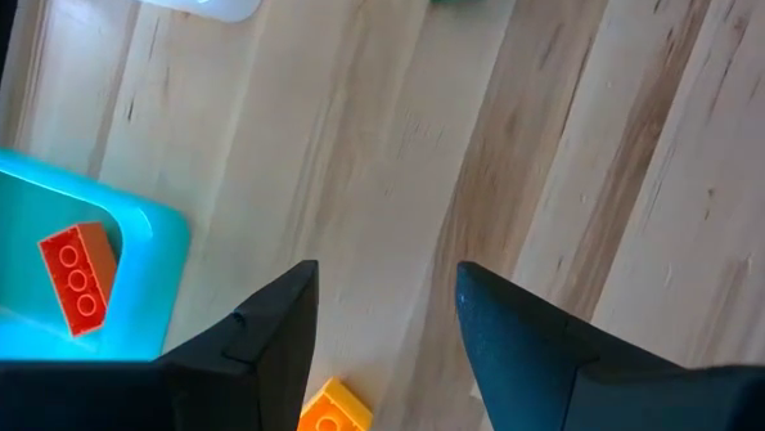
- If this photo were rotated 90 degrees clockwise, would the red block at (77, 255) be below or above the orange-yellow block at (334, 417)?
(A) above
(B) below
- A
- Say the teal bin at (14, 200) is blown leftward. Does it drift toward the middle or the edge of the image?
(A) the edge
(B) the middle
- A
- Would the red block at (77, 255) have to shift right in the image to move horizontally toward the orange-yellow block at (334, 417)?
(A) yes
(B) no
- A
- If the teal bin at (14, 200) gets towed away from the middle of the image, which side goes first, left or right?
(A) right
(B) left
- B
